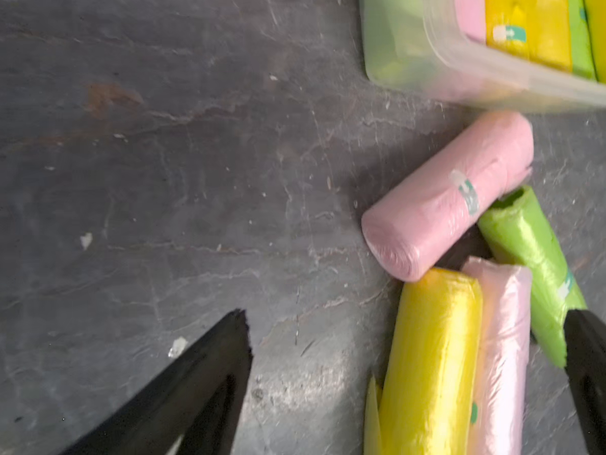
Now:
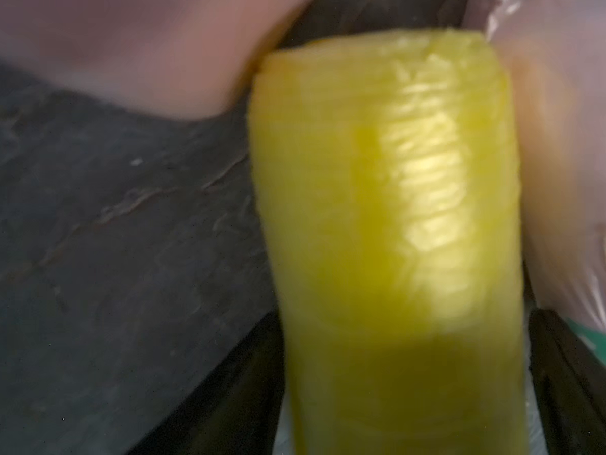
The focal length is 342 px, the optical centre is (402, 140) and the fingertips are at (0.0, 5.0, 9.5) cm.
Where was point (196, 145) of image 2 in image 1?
[365, 285]
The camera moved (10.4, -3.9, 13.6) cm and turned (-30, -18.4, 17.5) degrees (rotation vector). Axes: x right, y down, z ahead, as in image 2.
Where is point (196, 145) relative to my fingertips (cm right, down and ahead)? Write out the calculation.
Match in image 1: (365, 285)
Lens distortion: small
With the camera's turn undone = (365, 285) rotated by (30, 18.4, -17.5) degrees = (492, 88)
Parallax in x = 492 - 196 = 296 px
Pixels from centre = 492 - 402 = 90 px
Depth = (focal length · move right - pixels from centre · move ahead) / parallax = (342 · 10.4 - 90 · 13.6) / 296 = (3556.8 - 1224) / 296 = 2332.8 / 296 = 7.9 cm
Right of the camera = (x - centre x) · depth / focal length = (196 - 402) · 7.9 / 342 = -4.8 cm
Down from the camera = (y - centre y) · depth / focal length = (145 - 140) · 7.9 / 342 = 0.1 cm
Offset = (right, down, depth) - fingertips = (-4.8, 0.1, 7.9) - (0.0, 5.0, 9.5) = (-4.8, -4.9, -1.6) cm
If I closed now, would that point be between the fingertips? no
